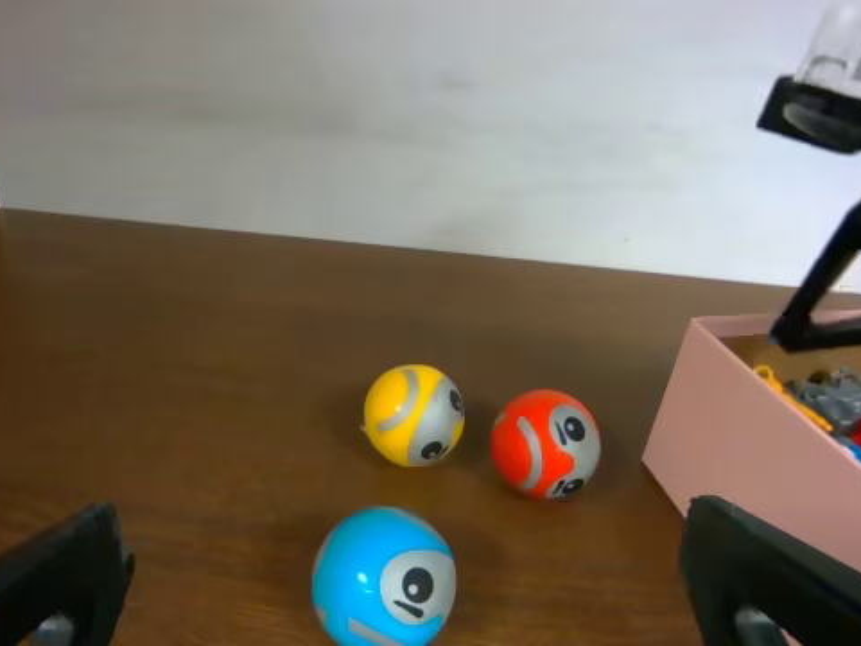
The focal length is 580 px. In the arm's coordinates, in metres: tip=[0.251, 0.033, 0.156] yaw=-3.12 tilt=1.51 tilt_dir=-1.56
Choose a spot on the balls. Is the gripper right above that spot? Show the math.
Balls: at (408, 618)
Where the gripper would land: below the picture
Offset right in the picture ≈ 0.007 m
Offset up in the picture ≈ 0.068 m
Picture right, in the arm's axes = (cos(yaw), sin(yaw)) = (cos(-3.12), sin(-3.12)) = (-1.000, -0.022)
Picture up, in the arm's axes = (-sin(yaw), cos(yaw)) = (0.022, -1.000)
Move = offset right × picture right + offset up × picture up = 0.007 × (-1.000, -0.022) + 0.068 × (0.022, -1.000) = (-0.006, -0.068) m
New position = tip + move = (0.251, 0.033) + (-0.006, -0.068) = (0.245, -0.035) m
Distance to move = √((-0.006)² + (-0.068)²) = 0.068 m
Lined up (within 0.02 m)? 0.068 ≥ 0.02, so no
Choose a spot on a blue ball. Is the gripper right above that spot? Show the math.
Blue ball: at (384, 573)
Where the gripper would land: below the picture
Offset right in the picture ≈ -0.002 m
Offset up in the picture ≈ 0.077 m
Picture right, in the arm's axes = (cos(yaw), sin(yaw)) = (cos(-3.12), sin(-3.12)) = (-1.000, -0.022)
Picture up, in the arm's axes = (-sin(yaw), cos(yaw)) = (0.022, -1.000)
Move = offset right × picture right + offset up × picture up = -0.002 × (-1.000, -0.022) + 0.077 × (0.022, -1.000) = (0.004, -0.077) m
New position = tip + move = (0.251, 0.033) + (0.004, -0.077) = (0.255, -0.044) m
Distance to move = √(0.004² + (-0.077)²) = 0.077 m
Lined up (within 0.02 m)? 0.077 ≥ 0.02, so no
